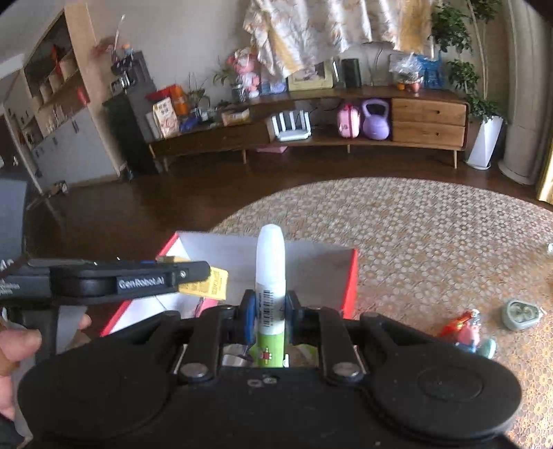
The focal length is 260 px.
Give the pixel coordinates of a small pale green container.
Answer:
(522, 314)

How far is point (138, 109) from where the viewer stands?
6.190ft

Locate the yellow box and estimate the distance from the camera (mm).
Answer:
[211, 285], 236 mm

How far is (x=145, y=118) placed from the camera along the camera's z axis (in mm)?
1971

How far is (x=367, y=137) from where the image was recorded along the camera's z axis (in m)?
1.527

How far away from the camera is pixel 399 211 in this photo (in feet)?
1.585

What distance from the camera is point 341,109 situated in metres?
1.482

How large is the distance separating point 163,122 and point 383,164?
1.801m

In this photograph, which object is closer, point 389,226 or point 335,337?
point 335,337

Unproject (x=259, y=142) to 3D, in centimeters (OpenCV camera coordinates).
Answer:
(-8.8, -68.1, 178.5)

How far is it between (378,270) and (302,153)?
1668 millimetres

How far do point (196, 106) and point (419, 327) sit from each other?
2.305 meters

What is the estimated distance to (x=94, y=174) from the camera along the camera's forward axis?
2636 mm

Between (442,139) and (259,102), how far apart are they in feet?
4.173

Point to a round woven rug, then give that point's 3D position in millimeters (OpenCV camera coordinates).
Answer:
[432, 242], at (293, 11, 403)

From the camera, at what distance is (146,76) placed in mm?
1906

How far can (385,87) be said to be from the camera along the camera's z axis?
141.9cm

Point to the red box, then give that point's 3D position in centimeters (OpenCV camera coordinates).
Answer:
(311,263), at (5.2, 3.5, 33.5)

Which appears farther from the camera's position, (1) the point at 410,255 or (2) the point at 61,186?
(2) the point at 61,186

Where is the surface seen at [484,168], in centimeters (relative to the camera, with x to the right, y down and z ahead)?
(148.0, -47.3, 129.2)

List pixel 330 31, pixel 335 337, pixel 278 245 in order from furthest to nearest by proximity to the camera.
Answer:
1. pixel 330 31
2. pixel 278 245
3. pixel 335 337
